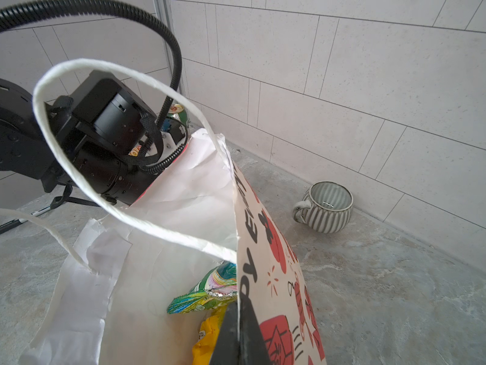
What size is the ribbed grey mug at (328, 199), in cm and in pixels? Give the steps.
True span ≈ 10.9 cm
Opposite edges: (314, 229), (336, 183)
Span in pixels = sqrt((336 - 314)^2 + (229 - 183)^2) = 51 px
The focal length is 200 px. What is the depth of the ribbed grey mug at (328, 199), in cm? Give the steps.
Depth = focal length * true span / span in pixels = 200 * 10.9 / 51 = 42.7 cm
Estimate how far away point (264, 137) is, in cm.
61.3
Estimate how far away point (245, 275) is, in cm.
9.0
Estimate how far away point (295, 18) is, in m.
0.403
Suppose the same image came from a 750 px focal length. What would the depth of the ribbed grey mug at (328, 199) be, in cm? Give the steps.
Depth = focal length * true span / span in pixels = 750 * 10.9 / 51 = 160.3 cm
